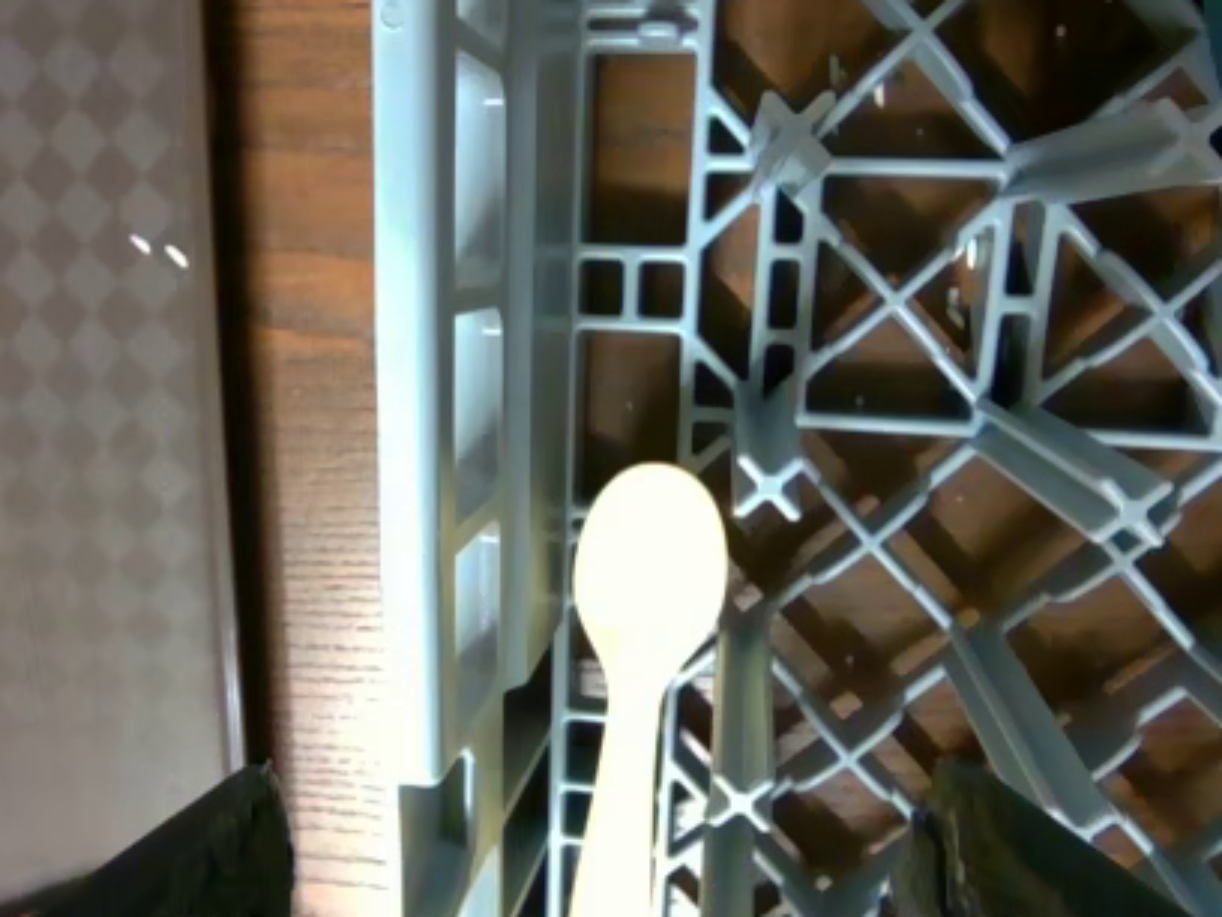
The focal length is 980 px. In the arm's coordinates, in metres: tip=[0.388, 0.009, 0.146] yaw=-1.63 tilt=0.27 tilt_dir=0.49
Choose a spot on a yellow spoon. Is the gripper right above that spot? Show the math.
Yellow spoon: pixel (651, 555)
Spot straight below the gripper: (666, 549)
Offset right in the image ≈ -0.004 m
Offset up in the image ≈ -0.002 m
Image right, in the arm's axes = (cos(yaw), sin(yaw)) = (cos(-1.63), sin(-1.63)) = (-0.059, -0.998)
Image up, in the arm's axes = (-sin(yaw), cos(yaw)) = (0.998, -0.059)
Move = offset right × image right + offset up × image up = -0.004 × (-0.059, -0.998) + (-0.002) × (0.998, -0.059) = (-0.002, 0.004) m
New position = tip + move = (0.388, 0.009) + (-0.002, 0.004) = (0.386, 0.013) m
Distance to move = √((-0.002)² + 0.004²) = 0.004 m
Lined up (within 0.02 m)? 0.004 < 0.02, so yes
